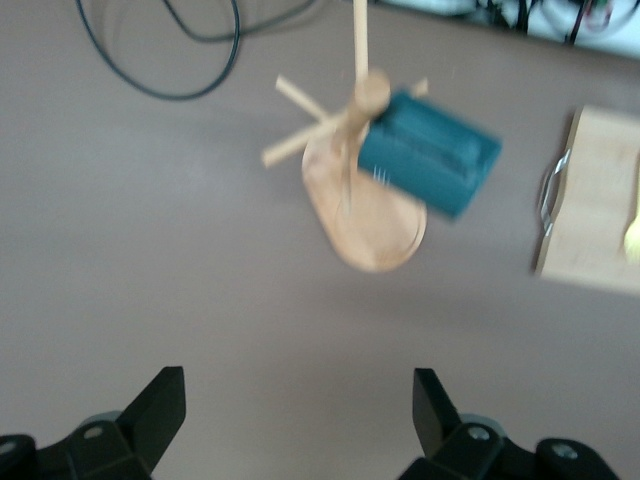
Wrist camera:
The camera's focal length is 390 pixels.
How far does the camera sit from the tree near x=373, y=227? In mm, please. Approx. 546 mm.
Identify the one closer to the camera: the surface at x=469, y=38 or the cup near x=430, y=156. The cup near x=430, y=156.
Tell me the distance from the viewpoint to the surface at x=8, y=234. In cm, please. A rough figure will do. Approx. 53 cm.
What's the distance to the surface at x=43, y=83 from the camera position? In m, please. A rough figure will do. Approx. 0.51 m.
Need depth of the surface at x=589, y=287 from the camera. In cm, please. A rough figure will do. Approx. 58 cm.
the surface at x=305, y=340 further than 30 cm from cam Yes.
